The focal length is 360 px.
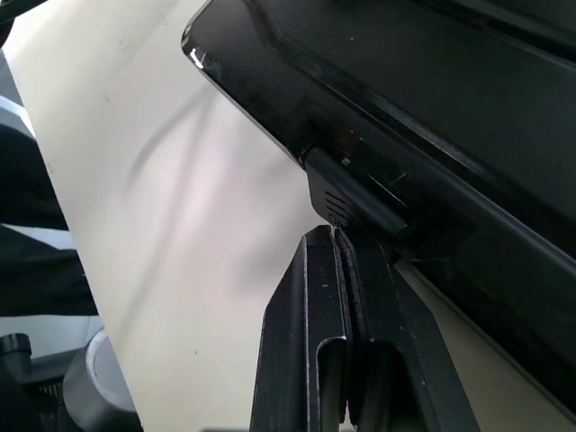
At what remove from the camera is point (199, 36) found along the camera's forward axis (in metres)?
0.107

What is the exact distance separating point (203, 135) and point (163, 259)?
5.7 cm

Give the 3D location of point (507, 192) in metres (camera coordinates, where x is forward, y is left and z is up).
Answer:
(0.067, -0.042, 0.004)

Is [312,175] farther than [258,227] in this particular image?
No

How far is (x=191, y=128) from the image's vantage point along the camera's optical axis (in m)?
0.164

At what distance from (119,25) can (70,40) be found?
0.048m

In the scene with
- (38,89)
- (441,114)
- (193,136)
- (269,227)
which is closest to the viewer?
(441,114)

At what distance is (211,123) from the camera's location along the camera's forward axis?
6.28 inches

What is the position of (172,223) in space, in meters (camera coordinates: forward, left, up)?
(0.151, 0.048, -0.003)

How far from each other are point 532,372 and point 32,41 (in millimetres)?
346

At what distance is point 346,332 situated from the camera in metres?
0.060

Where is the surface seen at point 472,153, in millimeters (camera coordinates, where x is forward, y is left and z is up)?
(69, -37, 12)

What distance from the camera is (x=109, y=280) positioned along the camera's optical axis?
0.156 m

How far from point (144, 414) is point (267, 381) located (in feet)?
0.319

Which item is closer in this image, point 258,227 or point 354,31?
point 354,31

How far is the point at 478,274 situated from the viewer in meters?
0.067

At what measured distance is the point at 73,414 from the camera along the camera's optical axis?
11.47 inches

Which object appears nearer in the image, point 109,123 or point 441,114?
point 441,114

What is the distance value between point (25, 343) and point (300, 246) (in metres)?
0.613

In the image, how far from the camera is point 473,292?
0.067 m

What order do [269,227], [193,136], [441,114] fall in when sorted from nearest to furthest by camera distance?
[441,114], [269,227], [193,136]

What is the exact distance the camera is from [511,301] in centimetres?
6.4

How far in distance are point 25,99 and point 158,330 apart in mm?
208
